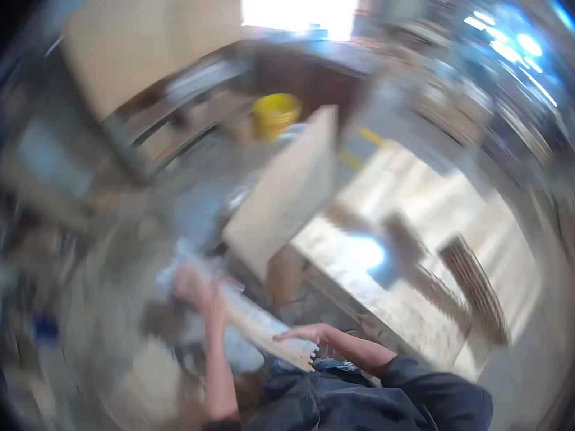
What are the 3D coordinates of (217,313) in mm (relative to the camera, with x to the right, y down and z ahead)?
(-162, 220, 449)

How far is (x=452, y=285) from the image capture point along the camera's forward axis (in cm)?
57.3

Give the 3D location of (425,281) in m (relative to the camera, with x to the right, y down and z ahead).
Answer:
(0.463, 0.217, 0.617)

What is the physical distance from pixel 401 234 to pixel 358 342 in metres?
0.37

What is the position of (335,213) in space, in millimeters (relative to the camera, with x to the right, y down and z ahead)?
(156, -7, 720)

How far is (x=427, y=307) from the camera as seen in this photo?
61.0 cm

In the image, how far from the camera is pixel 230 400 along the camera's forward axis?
1.112ft

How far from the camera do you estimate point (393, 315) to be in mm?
616

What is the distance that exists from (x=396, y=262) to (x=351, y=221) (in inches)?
8.08

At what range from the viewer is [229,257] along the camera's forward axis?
704 mm

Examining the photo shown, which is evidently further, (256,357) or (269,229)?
(256,357)

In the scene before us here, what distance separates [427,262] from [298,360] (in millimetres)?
507

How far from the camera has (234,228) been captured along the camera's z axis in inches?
24.36

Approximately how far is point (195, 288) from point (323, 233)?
16.69 inches

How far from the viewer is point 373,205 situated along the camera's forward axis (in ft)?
2.33

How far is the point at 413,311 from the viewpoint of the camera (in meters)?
0.61

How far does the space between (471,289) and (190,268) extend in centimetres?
89.2

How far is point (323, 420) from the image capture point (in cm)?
18.9

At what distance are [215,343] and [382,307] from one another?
1.702 ft
